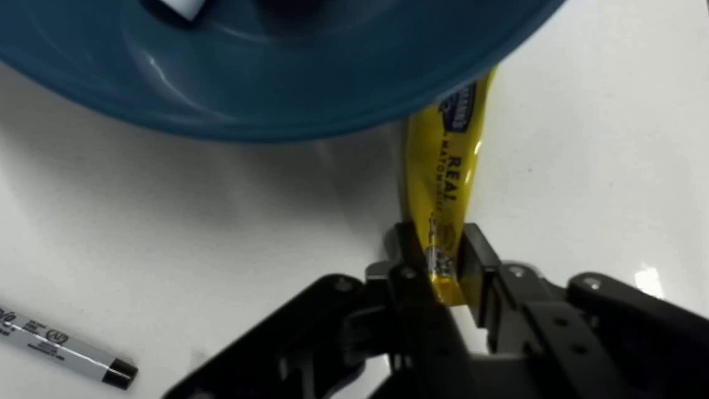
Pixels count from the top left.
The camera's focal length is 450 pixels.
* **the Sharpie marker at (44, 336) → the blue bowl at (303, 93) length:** 5.2 inches
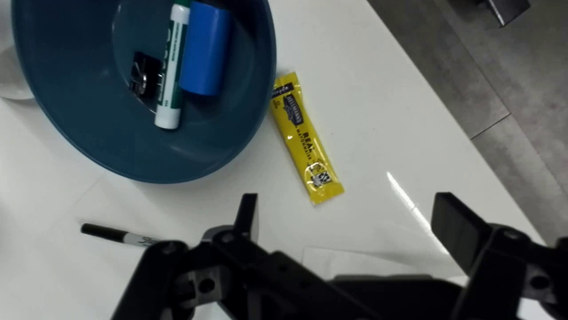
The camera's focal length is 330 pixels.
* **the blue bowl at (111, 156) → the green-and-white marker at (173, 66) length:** 3.2 inches
